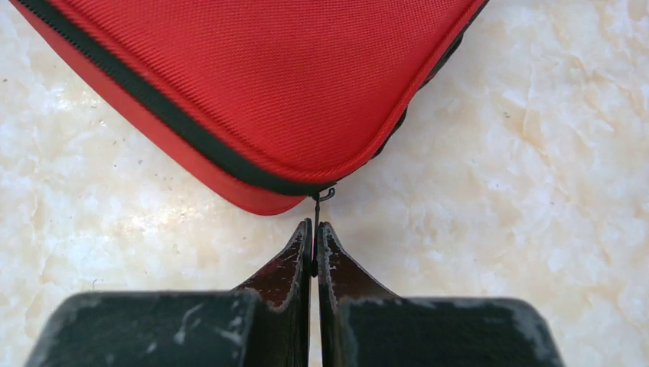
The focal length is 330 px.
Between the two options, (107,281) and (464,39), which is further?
(464,39)

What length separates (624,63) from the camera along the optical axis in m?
0.322

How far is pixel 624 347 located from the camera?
0.914ft

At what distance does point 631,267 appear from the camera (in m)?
0.291

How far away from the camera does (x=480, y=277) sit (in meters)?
0.267

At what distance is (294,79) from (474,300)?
0.113m

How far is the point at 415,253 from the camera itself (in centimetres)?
26.1

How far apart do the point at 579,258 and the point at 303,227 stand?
0.910 ft

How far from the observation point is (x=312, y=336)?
9.1cm

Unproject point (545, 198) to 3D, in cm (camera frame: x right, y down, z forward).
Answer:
(19.3, 1.1, 28.7)

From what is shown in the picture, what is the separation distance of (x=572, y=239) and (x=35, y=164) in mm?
425

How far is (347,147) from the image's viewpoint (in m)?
0.133

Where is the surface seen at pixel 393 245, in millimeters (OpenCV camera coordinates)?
(54, 46, 259)

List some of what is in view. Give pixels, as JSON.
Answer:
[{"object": "dark zipper band", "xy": [176, 128]}]

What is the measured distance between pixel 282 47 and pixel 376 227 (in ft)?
0.544

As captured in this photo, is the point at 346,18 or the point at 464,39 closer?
the point at 346,18

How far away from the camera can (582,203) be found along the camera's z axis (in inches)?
11.50

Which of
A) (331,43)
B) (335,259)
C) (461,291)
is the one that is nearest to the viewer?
(335,259)
